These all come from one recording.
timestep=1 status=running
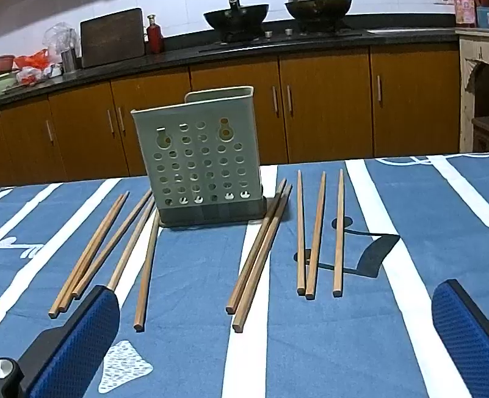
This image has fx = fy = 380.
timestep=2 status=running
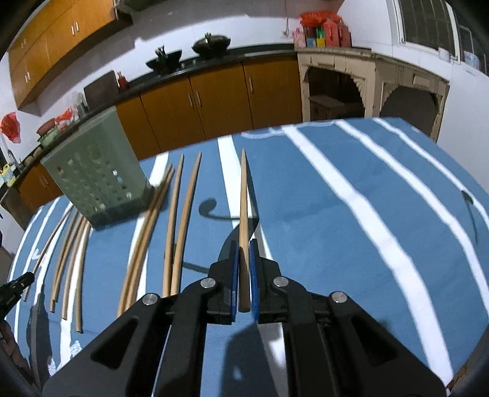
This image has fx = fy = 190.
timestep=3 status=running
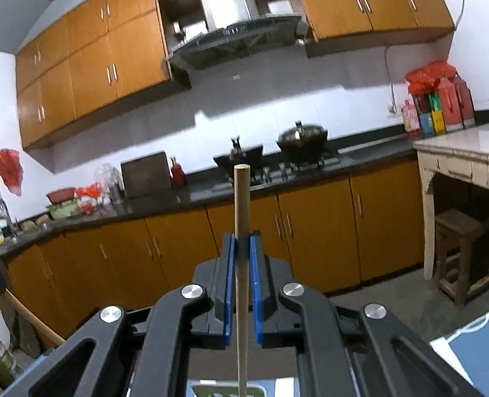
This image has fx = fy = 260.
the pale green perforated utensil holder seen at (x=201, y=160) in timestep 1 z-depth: 1.3 feet
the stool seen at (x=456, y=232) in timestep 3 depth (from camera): 2.8 feet
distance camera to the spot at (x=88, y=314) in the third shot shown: 5.3 feet
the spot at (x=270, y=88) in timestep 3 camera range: 5.7 feet
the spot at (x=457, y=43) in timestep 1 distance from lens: 4.3 feet
